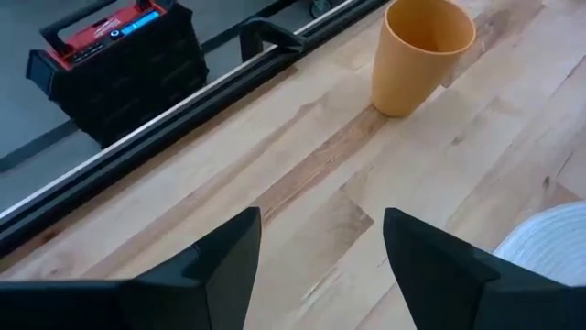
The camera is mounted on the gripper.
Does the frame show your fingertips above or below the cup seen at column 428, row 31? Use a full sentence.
The fingertips appear below the cup seen at column 428, row 31 in the frame.

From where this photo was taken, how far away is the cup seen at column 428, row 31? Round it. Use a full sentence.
The camera's distance to the cup comes out to 11 in.

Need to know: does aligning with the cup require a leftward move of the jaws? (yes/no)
No.

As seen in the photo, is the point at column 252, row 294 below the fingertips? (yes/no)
Yes.

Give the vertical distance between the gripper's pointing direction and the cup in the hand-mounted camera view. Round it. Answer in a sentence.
In the wrist camera image, the vertical offset of the cup from the gripper's pointing line is 3 in up.

